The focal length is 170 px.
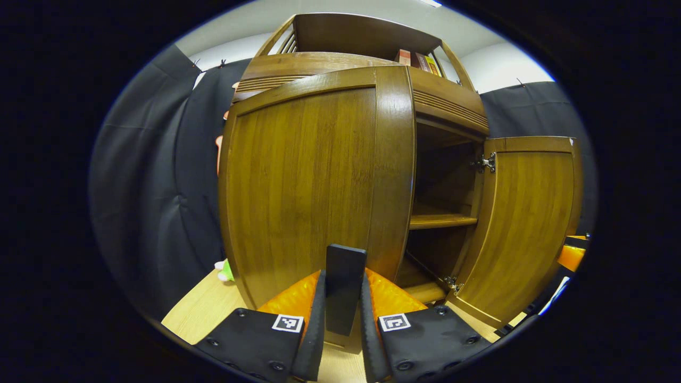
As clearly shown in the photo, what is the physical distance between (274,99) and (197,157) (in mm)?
816

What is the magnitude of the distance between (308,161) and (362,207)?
0.076 metres

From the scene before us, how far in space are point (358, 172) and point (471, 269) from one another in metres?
0.416

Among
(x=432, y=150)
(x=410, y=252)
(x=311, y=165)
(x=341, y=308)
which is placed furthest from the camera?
(x=410, y=252)

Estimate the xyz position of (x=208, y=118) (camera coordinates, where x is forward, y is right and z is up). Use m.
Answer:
(0.630, -0.715, 0.467)

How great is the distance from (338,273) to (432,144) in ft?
1.594

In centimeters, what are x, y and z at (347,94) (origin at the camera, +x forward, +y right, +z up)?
(14.7, 0.8, 11.6)

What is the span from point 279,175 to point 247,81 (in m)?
0.246

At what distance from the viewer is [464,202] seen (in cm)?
35.3

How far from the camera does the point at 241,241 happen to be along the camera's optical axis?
0.764 feet

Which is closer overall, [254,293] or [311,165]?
[311,165]

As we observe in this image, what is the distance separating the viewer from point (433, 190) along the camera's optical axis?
0.505m

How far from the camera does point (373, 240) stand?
15.2cm

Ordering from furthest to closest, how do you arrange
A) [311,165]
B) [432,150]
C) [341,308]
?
[432,150] > [311,165] > [341,308]

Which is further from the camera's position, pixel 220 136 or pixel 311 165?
pixel 220 136

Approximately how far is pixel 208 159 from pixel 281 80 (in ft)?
2.402

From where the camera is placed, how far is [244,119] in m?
0.203

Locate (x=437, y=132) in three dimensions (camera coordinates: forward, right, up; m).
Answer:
(0.305, 0.214, 0.153)

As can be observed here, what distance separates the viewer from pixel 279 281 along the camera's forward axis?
0.701ft

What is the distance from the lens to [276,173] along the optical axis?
189 mm

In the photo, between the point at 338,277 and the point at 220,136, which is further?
the point at 220,136

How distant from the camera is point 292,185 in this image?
7.16 inches

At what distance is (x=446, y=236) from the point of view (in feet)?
1.411
